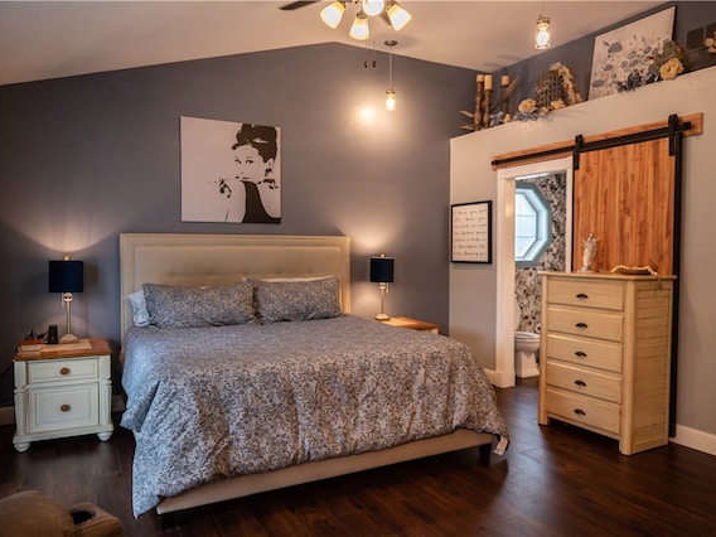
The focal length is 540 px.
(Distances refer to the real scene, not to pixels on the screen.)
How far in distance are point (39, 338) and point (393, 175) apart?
3282 millimetres

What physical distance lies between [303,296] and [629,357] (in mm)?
2335

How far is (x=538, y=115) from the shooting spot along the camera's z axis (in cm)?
452

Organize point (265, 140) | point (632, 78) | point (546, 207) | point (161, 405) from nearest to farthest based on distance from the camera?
point (161, 405) < point (632, 78) < point (265, 140) < point (546, 207)

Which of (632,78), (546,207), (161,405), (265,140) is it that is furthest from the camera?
(546,207)

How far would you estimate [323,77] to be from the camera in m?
4.94

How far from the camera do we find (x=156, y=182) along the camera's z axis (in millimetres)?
4296

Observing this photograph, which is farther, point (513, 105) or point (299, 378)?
point (513, 105)

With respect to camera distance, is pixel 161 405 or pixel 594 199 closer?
pixel 161 405

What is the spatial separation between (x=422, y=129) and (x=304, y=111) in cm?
125

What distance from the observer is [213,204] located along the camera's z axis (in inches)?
177

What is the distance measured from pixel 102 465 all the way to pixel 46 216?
6.20ft

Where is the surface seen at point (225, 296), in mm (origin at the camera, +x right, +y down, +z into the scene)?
(-983, 210, 4014)

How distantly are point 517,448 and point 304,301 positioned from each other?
1.87 m

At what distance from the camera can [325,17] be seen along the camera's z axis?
299cm

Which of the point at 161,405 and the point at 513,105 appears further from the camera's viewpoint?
the point at 513,105

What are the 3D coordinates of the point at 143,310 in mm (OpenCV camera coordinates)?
(-1582, 311, 4005)

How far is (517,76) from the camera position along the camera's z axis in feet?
17.2

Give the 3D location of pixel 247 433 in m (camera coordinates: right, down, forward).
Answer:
(-0.52, 0.77, 2.55)

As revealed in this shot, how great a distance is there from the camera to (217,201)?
4501 mm

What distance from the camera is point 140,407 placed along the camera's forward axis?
2.53 m

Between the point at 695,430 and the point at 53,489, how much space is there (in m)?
3.77

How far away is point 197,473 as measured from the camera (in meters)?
2.39
